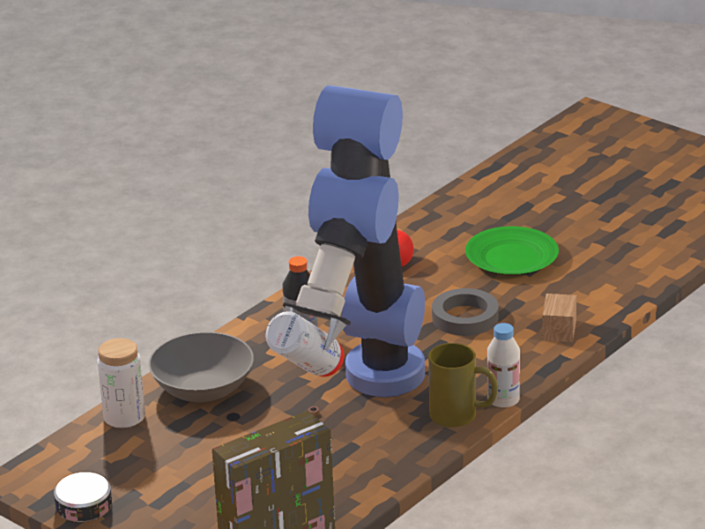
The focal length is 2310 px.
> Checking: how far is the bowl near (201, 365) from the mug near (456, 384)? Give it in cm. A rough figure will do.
45 centimetres
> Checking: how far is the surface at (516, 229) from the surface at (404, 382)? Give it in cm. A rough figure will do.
53 centimetres
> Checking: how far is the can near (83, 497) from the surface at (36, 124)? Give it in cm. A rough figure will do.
304 centimetres
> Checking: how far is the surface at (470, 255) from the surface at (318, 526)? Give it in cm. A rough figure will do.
83 centimetres
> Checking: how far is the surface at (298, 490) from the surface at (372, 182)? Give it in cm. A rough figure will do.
46 centimetres
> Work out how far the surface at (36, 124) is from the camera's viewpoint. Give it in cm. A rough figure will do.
636 centimetres
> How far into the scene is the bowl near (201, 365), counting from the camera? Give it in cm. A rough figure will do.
378 centimetres
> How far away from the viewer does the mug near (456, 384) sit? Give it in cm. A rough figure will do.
359 centimetres
